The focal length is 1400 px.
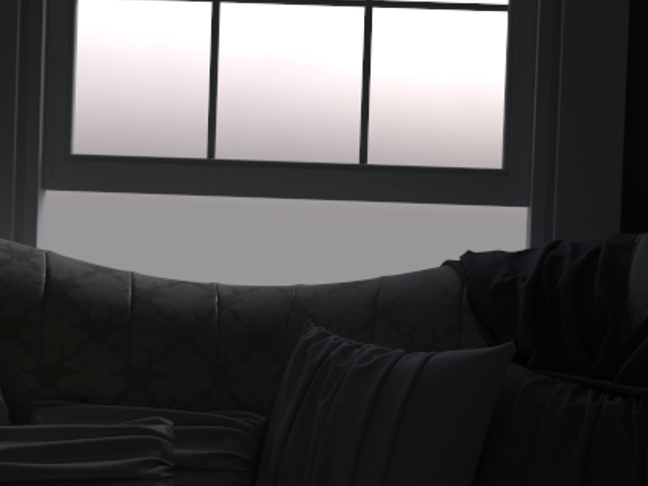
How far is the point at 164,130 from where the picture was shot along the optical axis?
3.94 m

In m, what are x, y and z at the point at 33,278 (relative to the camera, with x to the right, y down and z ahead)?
(-0.69, 0.09, 3.35)

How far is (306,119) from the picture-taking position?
3.93m

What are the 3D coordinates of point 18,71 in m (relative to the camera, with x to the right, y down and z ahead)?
(-0.84, -0.47, 3.85)

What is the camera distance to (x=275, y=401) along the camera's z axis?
10.7ft

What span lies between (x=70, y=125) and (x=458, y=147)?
42.8 inches

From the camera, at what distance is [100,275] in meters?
3.42

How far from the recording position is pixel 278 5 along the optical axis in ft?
12.9

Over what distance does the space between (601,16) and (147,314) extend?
1.48 m

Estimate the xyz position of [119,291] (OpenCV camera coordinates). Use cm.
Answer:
(-49, 12, 338)

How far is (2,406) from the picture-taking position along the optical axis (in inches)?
124

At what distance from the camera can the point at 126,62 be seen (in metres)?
3.94

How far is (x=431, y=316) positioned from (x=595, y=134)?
85 cm

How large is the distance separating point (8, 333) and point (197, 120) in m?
0.95

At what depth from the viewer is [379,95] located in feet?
12.9

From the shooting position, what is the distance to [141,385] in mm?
3260
